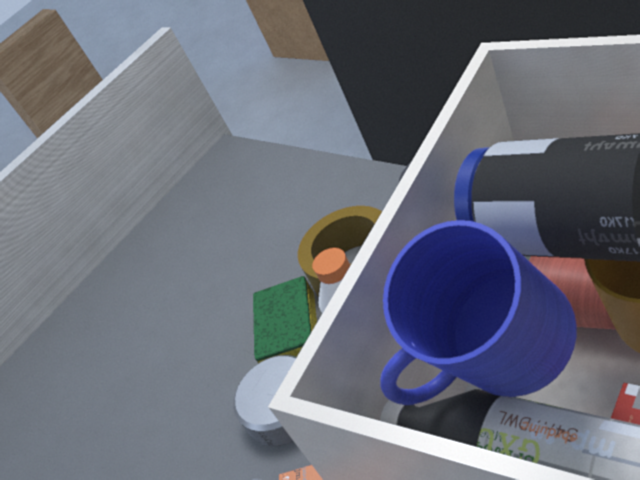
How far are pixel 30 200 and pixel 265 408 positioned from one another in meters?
0.446

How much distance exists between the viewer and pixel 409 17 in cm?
115.9

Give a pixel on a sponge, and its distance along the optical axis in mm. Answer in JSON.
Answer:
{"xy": [283, 319], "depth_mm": 813}

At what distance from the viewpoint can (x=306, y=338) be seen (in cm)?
78.1

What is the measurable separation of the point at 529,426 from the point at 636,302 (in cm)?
12.3

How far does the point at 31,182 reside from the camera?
97.0 centimetres

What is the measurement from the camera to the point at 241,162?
1.110 m

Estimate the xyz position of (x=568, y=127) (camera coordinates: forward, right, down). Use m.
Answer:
(0.692, 0.220, -0.100)

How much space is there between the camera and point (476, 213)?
55.2cm

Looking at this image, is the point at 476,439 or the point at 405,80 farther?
the point at 405,80

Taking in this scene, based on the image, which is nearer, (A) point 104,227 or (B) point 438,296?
(B) point 438,296

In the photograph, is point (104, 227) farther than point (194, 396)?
Yes

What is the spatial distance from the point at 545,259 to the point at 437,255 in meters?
0.227

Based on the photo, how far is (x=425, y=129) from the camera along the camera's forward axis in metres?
1.331

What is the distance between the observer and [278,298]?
838 mm

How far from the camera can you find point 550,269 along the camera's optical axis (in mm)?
671

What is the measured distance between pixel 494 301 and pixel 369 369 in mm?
102

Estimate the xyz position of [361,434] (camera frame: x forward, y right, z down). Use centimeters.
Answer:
(44.6, 2.4, 11.1)
